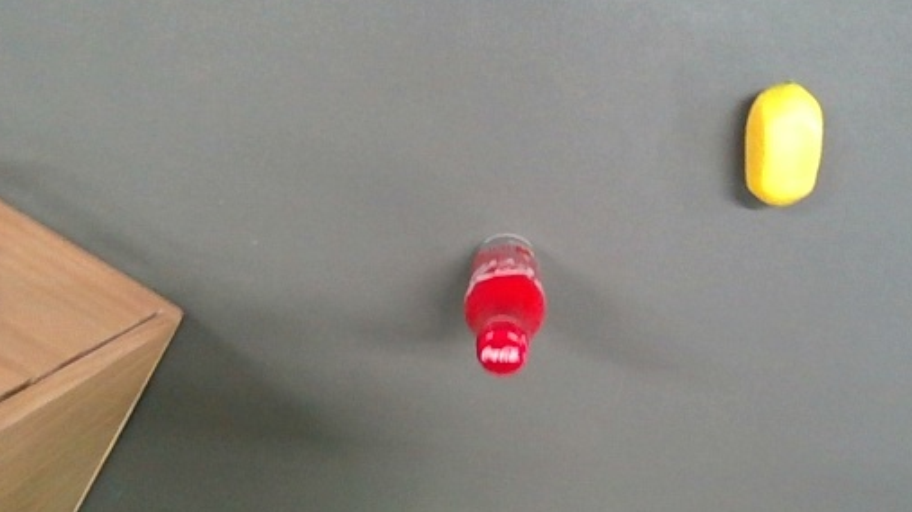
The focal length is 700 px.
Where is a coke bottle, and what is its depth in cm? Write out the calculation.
Position in the image: (504, 304)
Endpoints: (463, 305), (545, 305)
Size in the image = 545 - 463 = 82 px
Actual size: about 5.1 cm
Depth = focal length * actual size / size in the image = 700 * 5.1 / 82 = 43.5 cm
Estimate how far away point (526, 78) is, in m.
0.49
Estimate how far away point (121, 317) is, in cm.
49.7
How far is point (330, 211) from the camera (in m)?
0.53
